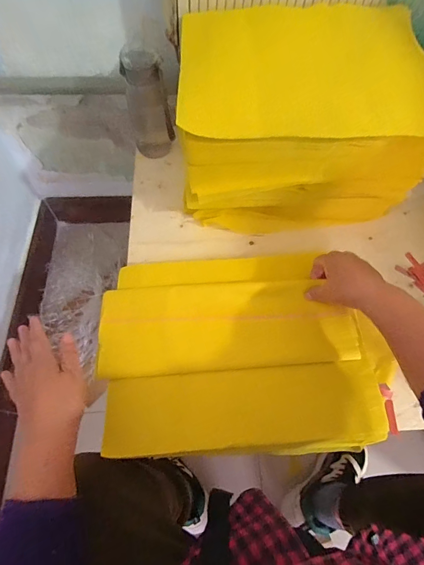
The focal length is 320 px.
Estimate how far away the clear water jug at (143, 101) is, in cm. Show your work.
Edges: (135, 45), (157, 158)
Real span ≈ 21.1 cm
Apparent span = √((157 − 135)² + (158 − 45)²) = 115 px
Distance = focal length × real span ÷ apparent span = 320 × 21.1 ÷ 115 = 58.7 cm
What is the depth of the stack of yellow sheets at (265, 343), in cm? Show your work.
Edges: (96, 361), (395, 361)
Real span ≈ 43.2 cm
Apparent span = 395 − 96 = 299 px
Distance = focal length × real span ÷ apparent span = 320 × 43.2 ÷ 299 = 46.2 cm
